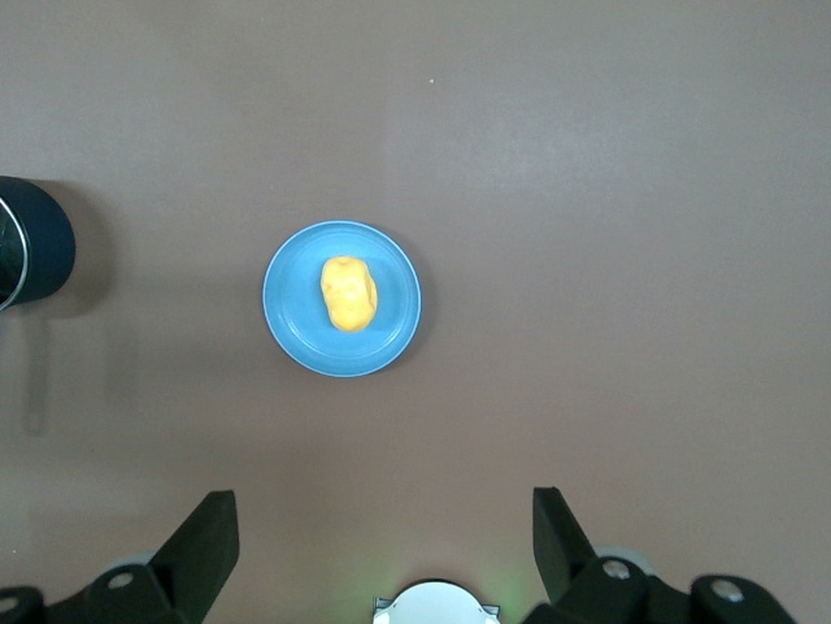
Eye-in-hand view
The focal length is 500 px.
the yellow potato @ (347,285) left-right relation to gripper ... left
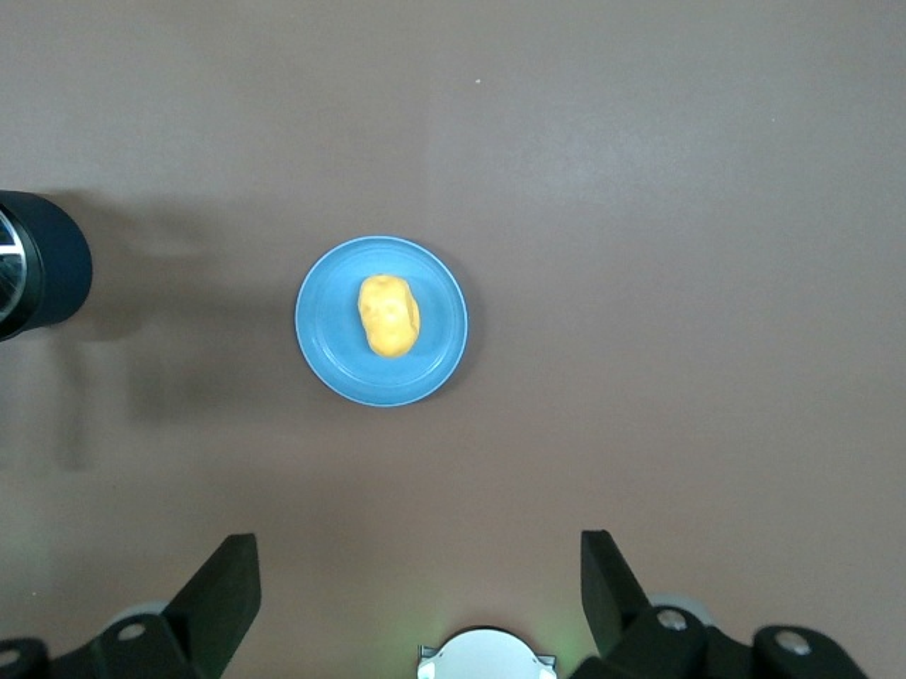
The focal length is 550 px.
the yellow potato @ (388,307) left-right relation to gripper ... left
